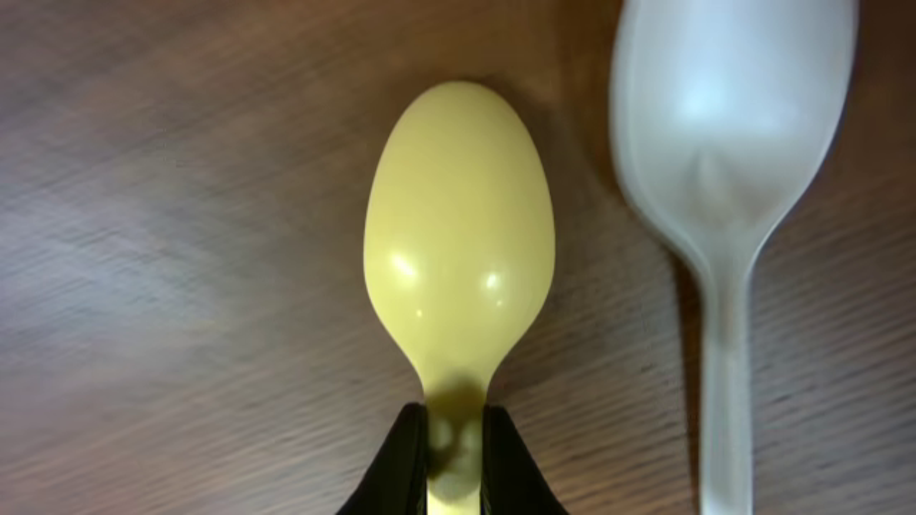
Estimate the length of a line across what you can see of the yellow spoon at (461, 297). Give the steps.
Actual span ≈ 3.3 cm
Edge pixels: (371, 297), (544, 297)
Span in the image = 544 - 371 = 173 px
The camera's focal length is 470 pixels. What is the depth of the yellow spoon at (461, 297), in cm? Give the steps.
Distance = focal length · actual span / span in the image = 470 · 3.3 / 173 = 9.0 cm
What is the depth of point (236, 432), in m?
0.109
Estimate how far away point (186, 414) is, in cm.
10.8
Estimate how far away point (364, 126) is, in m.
0.090
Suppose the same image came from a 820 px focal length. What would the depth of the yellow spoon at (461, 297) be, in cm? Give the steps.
Distance = focal length · actual span / span in the image = 820 · 3.3 / 173 = 15.6 cm
